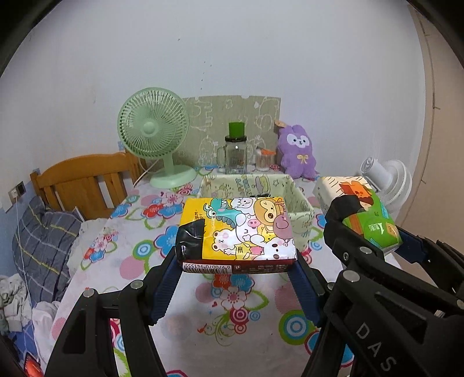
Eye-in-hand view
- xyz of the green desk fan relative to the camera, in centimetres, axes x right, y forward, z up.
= [-20.9, 39.6, 21.3]
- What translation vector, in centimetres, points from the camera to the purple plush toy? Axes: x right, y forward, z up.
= [21.2, 58.4, 20.6]
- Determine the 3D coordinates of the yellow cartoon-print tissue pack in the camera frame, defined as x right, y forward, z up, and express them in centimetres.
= [0.4, 10.6, -1.9]
